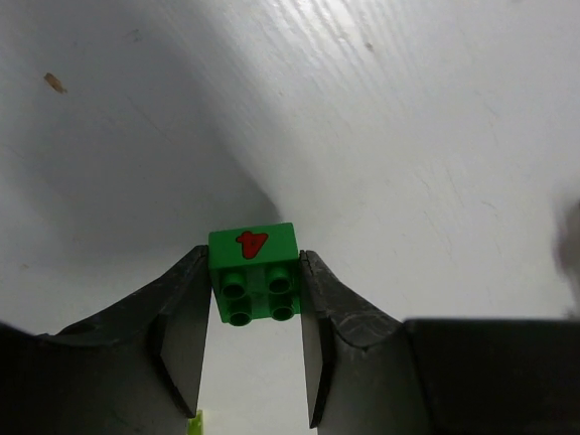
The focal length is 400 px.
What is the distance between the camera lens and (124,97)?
0.410 feet

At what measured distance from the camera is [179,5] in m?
0.113

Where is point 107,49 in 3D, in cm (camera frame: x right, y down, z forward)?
(-5.5, -5.1, 11.6)

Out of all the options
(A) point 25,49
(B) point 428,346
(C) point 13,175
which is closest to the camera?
(B) point 428,346

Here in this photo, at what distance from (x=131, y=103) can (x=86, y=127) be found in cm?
1.8

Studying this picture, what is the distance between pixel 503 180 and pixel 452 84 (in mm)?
60

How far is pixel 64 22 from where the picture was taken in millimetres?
109

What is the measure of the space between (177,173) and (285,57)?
0.057 m

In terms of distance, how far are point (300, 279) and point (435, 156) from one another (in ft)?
0.259

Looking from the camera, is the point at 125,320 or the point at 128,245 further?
the point at 128,245

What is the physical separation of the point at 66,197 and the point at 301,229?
0.309 ft

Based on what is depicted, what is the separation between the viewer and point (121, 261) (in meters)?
0.164

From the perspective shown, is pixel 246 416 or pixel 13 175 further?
pixel 246 416

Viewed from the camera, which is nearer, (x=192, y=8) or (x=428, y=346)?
(x=428, y=346)

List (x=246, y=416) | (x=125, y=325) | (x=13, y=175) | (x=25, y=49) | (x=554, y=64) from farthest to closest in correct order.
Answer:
(x=246, y=416) → (x=554, y=64) → (x=13, y=175) → (x=25, y=49) → (x=125, y=325)

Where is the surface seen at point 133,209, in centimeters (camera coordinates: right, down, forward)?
(-6.1, -0.3, 15.0)

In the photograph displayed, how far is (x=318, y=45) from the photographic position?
0.129 m

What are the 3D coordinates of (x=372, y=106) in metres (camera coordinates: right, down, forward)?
(0.030, -0.041, 0.146)

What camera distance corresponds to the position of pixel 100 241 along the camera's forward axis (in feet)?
0.510

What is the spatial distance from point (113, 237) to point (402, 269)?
13.8 cm

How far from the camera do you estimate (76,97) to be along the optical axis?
12.2cm

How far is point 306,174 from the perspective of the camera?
0.158 m

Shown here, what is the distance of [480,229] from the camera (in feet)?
0.652
